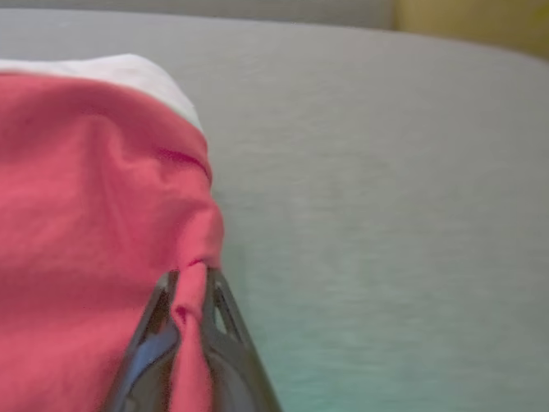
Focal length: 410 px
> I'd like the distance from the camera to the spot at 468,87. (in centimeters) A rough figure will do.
That's 25 centimeters.
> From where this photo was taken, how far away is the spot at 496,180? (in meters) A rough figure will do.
It's about 0.20 meters away.
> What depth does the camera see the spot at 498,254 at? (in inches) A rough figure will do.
7 inches from the camera.
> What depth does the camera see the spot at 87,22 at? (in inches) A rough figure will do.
Somewhere near 9 inches.
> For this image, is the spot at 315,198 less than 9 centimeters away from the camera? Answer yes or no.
No.
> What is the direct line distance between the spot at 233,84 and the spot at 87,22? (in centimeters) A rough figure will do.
Roughly 11 centimeters.
